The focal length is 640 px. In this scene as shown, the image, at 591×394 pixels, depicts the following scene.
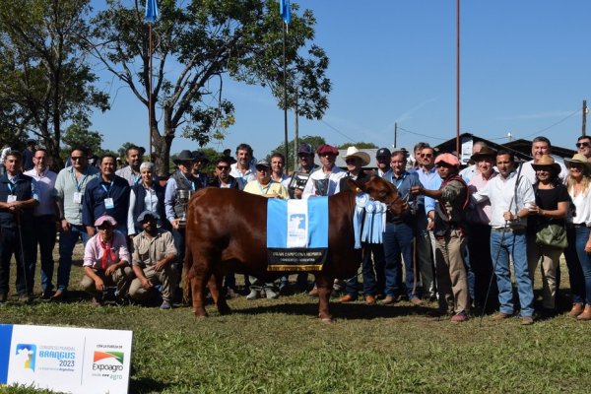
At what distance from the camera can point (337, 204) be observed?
8.27 m

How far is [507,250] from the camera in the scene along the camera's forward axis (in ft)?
26.8

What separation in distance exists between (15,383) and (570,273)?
7004 mm

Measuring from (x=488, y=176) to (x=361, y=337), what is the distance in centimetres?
297

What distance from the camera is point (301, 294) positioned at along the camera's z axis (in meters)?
10.3

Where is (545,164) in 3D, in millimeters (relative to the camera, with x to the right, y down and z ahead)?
(3143, -403, 8078)

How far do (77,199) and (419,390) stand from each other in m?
6.43

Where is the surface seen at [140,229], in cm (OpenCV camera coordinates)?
(-236, 49, 977)

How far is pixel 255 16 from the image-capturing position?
26688 mm

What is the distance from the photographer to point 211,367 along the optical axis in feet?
19.6

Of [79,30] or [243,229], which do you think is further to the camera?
[79,30]

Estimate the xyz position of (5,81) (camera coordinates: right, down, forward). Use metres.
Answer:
(-12.51, -4.99, 27.67)

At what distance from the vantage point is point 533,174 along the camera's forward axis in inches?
366

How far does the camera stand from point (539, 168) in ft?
26.8

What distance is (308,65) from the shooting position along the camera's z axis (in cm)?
2719

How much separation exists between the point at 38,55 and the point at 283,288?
70.2ft

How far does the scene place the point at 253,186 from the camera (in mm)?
9812

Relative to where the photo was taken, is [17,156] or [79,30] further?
[79,30]

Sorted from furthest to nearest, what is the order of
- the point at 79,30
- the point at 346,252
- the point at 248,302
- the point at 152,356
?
the point at 79,30
the point at 248,302
the point at 346,252
the point at 152,356

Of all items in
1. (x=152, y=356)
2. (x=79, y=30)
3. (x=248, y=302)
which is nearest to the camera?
(x=152, y=356)

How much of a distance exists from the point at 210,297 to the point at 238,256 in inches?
82.3

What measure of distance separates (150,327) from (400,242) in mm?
3844
